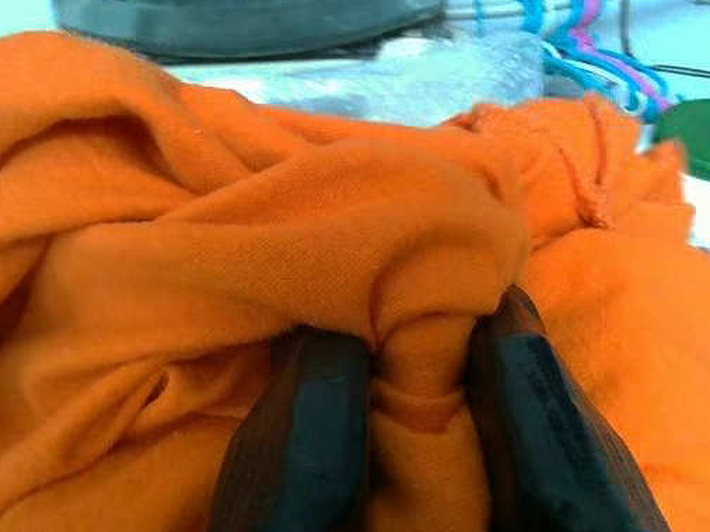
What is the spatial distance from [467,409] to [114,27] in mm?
654

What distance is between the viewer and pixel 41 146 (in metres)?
0.083

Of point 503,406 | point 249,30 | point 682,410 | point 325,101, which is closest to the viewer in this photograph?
point 503,406

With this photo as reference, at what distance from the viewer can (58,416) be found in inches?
3.23

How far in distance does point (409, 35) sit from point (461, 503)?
0.563 metres

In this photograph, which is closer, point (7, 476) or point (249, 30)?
point (7, 476)

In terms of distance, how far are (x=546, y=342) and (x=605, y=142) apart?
0.064m

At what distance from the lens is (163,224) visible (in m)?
0.079

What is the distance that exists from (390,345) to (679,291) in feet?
0.194

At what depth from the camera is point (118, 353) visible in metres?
0.083

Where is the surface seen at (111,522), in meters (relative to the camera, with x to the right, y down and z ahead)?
(-0.032, 0.034, 0.076)

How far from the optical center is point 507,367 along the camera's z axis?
0.067m

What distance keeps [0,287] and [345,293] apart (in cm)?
5.2

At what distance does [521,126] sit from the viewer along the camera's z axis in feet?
0.386

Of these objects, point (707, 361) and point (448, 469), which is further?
point (707, 361)

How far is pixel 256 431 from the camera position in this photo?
6.7 centimetres

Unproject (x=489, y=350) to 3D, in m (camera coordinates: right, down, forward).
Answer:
(0.017, 0.010, 0.071)

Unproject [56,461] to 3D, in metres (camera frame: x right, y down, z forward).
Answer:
(-0.042, 0.027, 0.080)

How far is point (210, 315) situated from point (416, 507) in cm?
3.7

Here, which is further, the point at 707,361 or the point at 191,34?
the point at 191,34

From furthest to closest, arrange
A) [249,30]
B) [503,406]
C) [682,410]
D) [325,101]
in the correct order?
[249,30] > [325,101] > [682,410] > [503,406]

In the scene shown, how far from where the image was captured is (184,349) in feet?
0.267

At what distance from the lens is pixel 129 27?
605mm
